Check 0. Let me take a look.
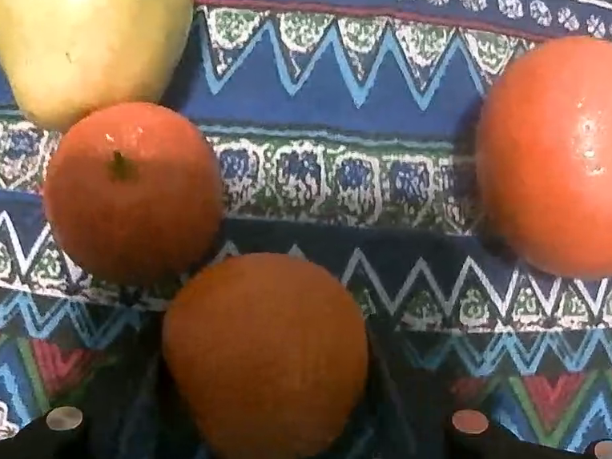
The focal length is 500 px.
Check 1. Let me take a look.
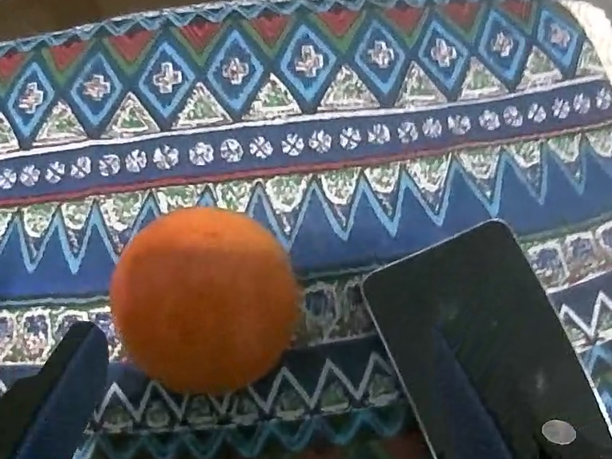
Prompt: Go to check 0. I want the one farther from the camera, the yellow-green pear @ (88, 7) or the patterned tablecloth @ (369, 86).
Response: the patterned tablecloth

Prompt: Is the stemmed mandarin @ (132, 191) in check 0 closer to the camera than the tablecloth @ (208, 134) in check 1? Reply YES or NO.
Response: YES

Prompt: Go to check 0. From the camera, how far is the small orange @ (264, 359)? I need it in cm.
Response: 8.9 cm

